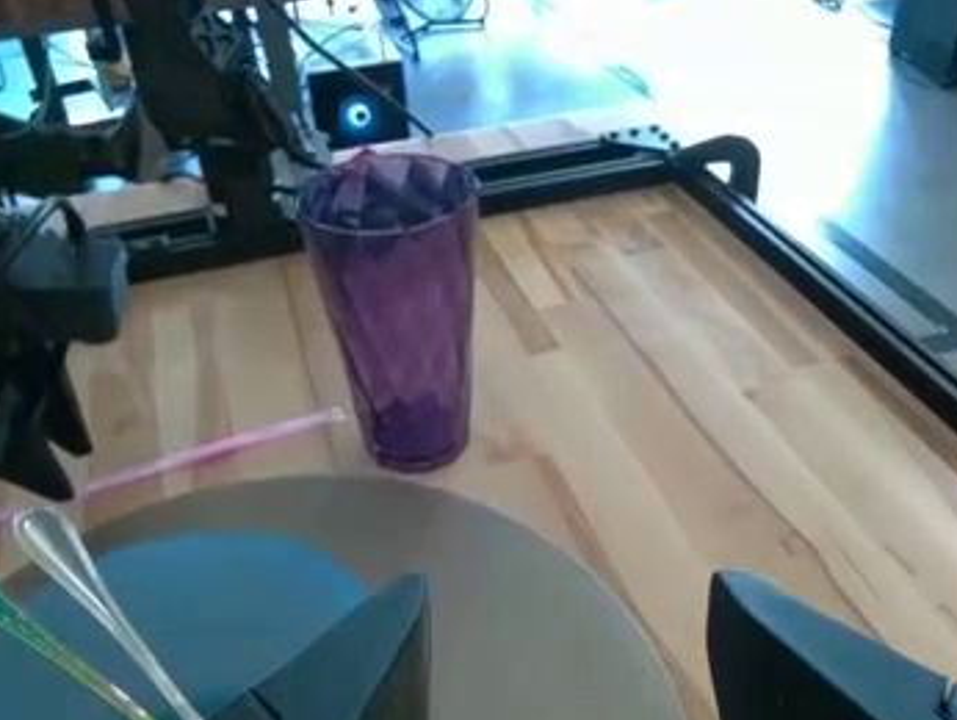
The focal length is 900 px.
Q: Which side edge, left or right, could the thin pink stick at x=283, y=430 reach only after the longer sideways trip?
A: right
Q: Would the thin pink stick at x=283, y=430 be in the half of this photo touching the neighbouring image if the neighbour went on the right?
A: no
